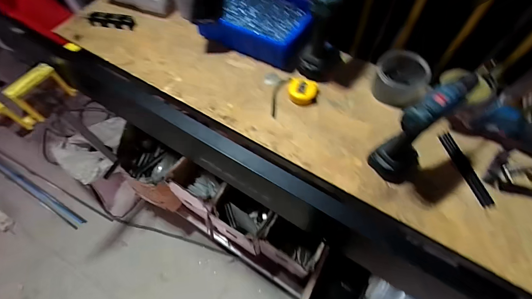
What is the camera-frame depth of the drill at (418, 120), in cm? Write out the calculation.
Opposite edges: (471, 73), (387, 181)
Actual size parallel to the image plane: about 25.8 cm
Size in pixels = sqrt((471 - 387)^2 + (181 - 73)^2) = 137 px
Focal length: about 280 px
Depth = focal length * actual size / size in pixels = 280 * 25.8 / 137 = 52.7 cm
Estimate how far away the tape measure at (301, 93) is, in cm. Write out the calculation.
Opposite edges: (287, 90), (318, 90)
Actual size parallel to the image plane: about 7.9 cm
Size in pixels = 318 - 287 = 31 px
Depth = focal length * actual size / size in pixels = 280 * 7.9 / 31 = 71.4 cm
